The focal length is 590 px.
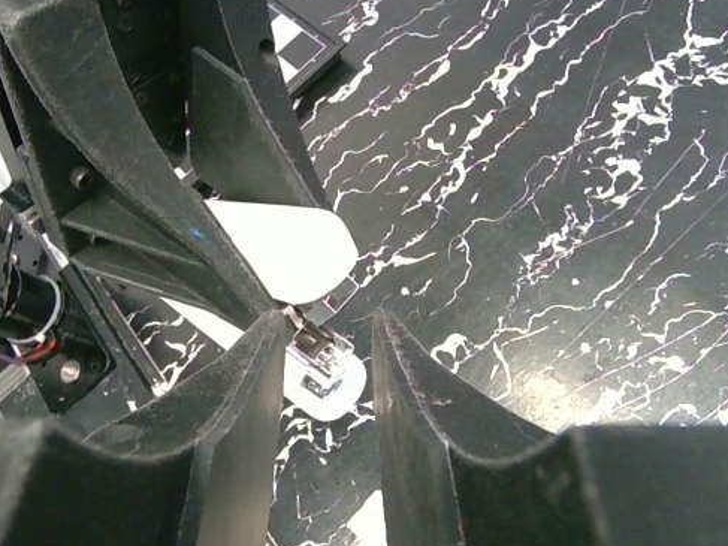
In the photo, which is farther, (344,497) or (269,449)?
(344,497)

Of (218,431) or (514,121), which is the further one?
(514,121)

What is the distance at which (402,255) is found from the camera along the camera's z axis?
0.478 m

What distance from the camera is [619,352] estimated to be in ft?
1.364

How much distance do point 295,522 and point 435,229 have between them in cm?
24.6

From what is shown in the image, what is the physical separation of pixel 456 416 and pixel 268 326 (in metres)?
0.058

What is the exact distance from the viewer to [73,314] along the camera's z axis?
528 mm

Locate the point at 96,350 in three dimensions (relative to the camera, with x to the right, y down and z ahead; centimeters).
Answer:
(-23.9, 6.9, 51.3)

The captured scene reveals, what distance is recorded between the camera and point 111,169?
14.3cm

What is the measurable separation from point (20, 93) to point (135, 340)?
0.411 metres

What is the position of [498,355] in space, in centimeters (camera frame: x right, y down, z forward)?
(9.7, 5.9, 43.4)

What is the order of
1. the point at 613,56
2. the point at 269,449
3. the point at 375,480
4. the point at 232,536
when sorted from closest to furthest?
the point at 232,536 → the point at 269,449 → the point at 375,480 → the point at 613,56

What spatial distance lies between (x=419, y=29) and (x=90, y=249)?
44.8 centimetres

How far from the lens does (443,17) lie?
1.807ft

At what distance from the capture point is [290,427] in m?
0.452

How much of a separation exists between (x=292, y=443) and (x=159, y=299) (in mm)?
181

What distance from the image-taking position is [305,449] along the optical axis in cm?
44.4

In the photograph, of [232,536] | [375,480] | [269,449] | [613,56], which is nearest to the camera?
[232,536]

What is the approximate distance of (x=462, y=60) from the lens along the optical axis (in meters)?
0.528

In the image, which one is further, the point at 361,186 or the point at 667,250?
the point at 361,186

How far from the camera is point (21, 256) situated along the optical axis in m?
0.558

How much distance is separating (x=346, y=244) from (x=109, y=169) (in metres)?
0.070

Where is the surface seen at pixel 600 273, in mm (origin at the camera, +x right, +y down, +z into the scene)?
(172, 0, 437)
